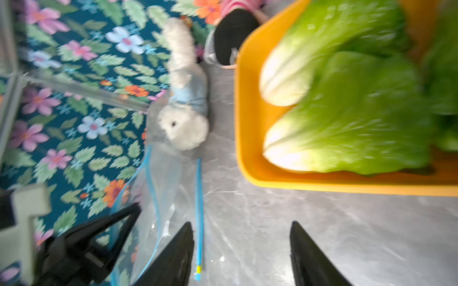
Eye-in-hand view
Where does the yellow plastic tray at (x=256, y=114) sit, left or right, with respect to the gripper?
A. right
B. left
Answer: A. right
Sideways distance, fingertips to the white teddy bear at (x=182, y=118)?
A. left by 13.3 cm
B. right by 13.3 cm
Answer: A. left by 13.3 cm
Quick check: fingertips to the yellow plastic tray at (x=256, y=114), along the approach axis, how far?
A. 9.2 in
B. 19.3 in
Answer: A. 9.2 in
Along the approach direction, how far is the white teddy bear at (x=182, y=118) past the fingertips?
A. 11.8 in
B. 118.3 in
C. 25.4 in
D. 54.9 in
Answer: A. 11.8 in
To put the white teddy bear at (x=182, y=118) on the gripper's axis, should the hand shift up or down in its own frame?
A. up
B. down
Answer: B. down
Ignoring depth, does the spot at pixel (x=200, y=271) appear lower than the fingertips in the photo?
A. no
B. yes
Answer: B. yes
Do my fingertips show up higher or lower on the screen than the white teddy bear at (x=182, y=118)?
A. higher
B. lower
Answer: B. lower
